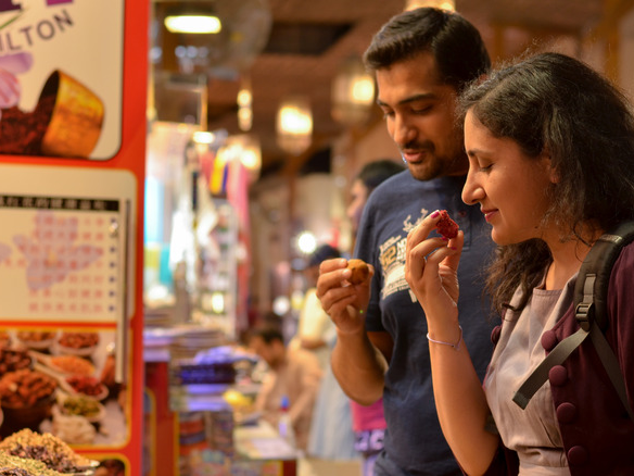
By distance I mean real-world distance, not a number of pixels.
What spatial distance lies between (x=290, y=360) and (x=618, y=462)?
23.1 ft

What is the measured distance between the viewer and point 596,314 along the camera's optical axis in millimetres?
1299

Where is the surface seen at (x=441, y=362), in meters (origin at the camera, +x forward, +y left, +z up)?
(1.64, -0.24, -0.24)

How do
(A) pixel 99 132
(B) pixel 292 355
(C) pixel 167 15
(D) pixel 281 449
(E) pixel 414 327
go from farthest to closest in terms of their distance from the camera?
1. (B) pixel 292 355
2. (C) pixel 167 15
3. (D) pixel 281 449
4. (A) pixel 99 132
5. (E) pixel 414 327

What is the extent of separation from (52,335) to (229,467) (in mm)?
1952

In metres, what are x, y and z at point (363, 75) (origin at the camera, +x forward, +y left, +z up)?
(9.68, -0.53, 1.85)

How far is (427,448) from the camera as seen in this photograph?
1.97 metres

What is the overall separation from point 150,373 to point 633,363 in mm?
3065

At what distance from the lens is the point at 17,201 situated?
7.73 feet

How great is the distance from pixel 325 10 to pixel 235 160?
279cm

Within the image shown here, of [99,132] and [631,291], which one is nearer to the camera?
[631,291]

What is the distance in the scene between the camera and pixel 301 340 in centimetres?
732

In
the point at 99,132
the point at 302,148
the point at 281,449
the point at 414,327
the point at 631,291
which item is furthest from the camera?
the point at 302,148

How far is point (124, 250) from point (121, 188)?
177mm

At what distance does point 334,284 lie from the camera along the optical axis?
204 cm

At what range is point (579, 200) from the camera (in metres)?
1.38

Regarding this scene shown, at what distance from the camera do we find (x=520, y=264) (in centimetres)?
167

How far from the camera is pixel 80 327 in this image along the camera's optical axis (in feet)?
7.84

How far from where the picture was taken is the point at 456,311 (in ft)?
5.48

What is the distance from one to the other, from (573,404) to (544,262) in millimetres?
400

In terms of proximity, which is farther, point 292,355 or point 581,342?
point 292,355

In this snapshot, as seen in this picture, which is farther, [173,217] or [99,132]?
[173,217]

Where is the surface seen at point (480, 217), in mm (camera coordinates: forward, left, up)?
(2008, -387, 48)
